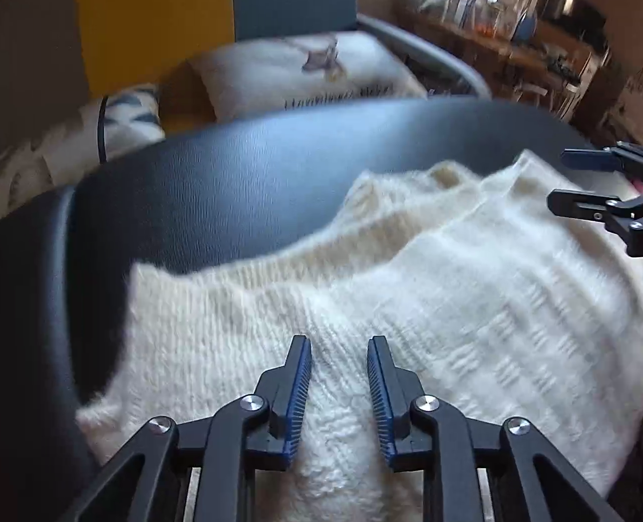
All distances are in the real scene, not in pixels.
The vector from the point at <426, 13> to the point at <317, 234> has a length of 127.3 cm.
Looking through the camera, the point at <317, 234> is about 20.9 cm away.
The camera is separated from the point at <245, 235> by 20.4 cm.
